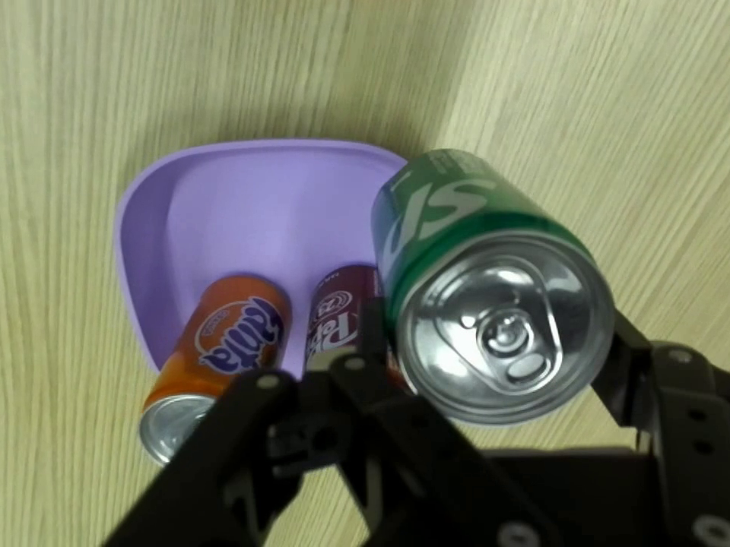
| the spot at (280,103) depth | 28.7 cm |
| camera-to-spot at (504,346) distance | 14.1 cm |
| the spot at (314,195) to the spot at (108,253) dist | 12.9 cm |
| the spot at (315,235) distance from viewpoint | 32.1 cm |
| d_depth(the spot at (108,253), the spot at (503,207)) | 19.1 cm |
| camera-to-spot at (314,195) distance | 31.0 cm |
